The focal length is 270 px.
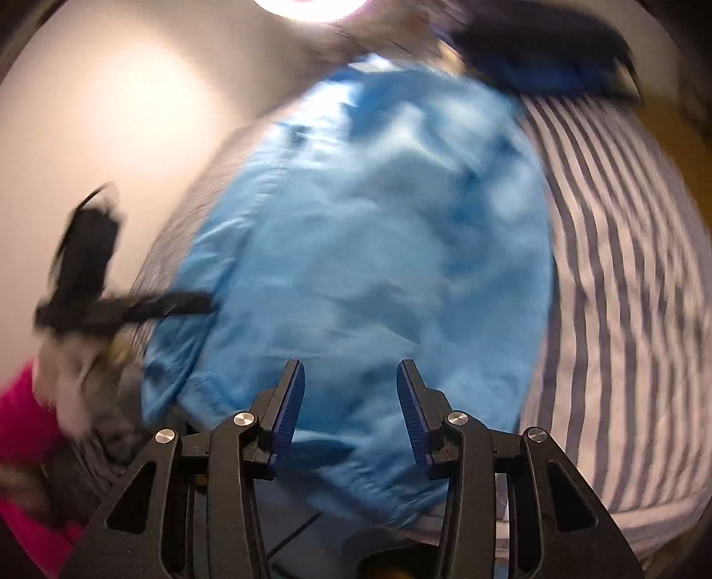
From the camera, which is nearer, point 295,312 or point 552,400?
point 552,400

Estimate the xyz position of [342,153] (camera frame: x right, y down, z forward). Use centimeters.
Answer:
(-0.8, -19.1, 33.9)

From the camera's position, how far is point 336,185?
1.004 ft

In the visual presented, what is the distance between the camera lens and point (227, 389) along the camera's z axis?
0.25m

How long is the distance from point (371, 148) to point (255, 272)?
20.8 centimetres

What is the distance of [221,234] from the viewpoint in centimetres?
37.2

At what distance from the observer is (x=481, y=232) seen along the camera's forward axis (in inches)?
7.50

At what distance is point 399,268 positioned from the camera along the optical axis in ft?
0.70

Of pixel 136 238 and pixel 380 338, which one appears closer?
pixel 380 338

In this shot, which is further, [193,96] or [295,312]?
[193,96]

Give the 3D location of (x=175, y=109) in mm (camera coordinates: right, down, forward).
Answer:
(-496, -537, 547)

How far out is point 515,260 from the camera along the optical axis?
0.545 ft

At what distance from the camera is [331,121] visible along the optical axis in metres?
0.41

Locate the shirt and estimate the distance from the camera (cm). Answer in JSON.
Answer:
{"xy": [365, 249], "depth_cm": 23.8}

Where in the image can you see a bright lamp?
[311,6]

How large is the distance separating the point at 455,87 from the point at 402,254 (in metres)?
0.28

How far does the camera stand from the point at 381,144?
0.31 meters

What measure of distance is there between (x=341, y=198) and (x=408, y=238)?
0.11 metres

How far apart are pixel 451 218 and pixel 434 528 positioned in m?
0.22
